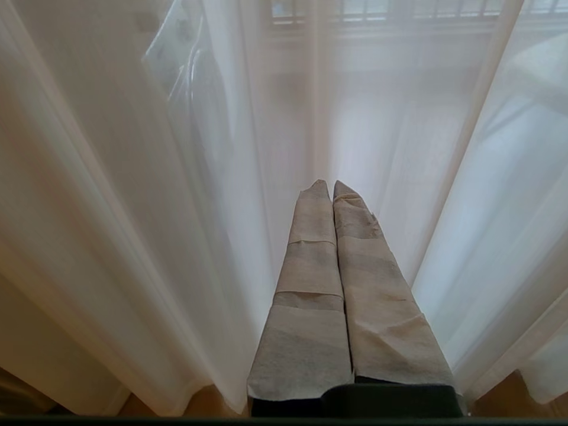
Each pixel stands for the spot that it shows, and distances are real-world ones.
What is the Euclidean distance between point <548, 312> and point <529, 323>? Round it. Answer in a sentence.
Measured in 3D, the distance from point <548, 312> to point <529, 323> is 0.05 m.

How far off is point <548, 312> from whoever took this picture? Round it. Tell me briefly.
Measured from the camera, point <548, 312> is 0.65 m away.

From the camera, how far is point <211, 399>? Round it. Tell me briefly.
The camera's distance to point <211, 399> comes out to 1.05 m.

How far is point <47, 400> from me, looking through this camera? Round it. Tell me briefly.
From the lens, point <47, 400> is about 1.04 m away.

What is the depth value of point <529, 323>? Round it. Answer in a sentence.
From where the picture was taken, point <529, 323> is about 0.68 m away.

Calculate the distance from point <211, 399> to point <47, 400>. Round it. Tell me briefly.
Point <211, 399> and point <47, 400> are 0.44 m apart.

